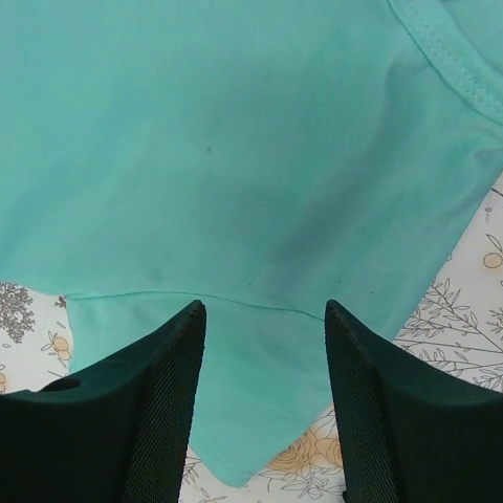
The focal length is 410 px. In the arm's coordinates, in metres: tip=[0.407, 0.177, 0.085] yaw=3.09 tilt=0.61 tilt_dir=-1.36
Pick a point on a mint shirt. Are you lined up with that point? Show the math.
Mint shirt: pixel (261, 159)
Spot straight below the gripper: (289, 255)
Offset right in the picture ≈ -0.015 m
Offset up in the picture ≈ 0.048 m
Picture right, in the arm's axes = (cos(yaw), sin(yaw)) = (cos(3.09), sin(3.09)) = (-0.999, 0.052)
Picture up, in the arm's axes = (-sin(yaw), cos(yaw)) = (-0.052, -0.999)
Move = offset right × picture right + offset up × picture up = -0.015 × (-0.999, 0.052) + 0.048 × (-0.052, -0.999) = (0.012, -0.049) m
New position = tip + move = (0.407, 0.177) + (0.012, -0.049) = (0.419, 0.128) m
Distance to move = √(0.012² + (-0.049)²) = 0.050 m
Lined up (within 0.02 m)? 0.050 ≥ 0.02, so no
